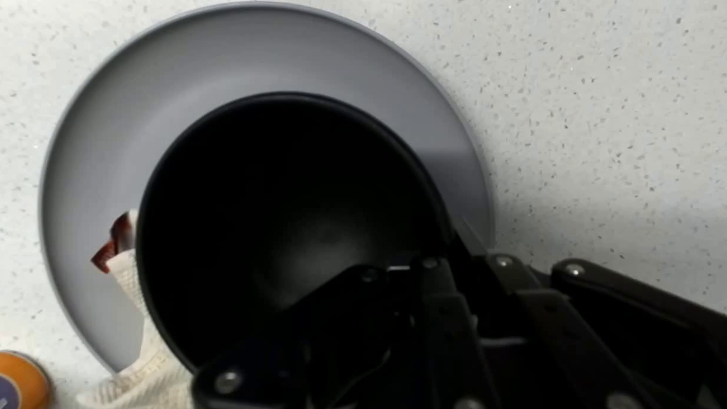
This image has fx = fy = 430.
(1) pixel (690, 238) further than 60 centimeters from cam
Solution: No.
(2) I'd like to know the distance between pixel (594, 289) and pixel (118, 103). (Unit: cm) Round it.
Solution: That's roughly 25 centimeters.
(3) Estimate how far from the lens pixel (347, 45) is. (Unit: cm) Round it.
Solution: Close to 24 centimeters.
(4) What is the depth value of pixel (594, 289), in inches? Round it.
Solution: Roughly 5 inches.
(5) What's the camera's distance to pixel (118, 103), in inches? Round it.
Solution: Estimated at 10 inches.
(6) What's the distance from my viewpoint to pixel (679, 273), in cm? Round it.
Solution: It's 28 centimeters away.
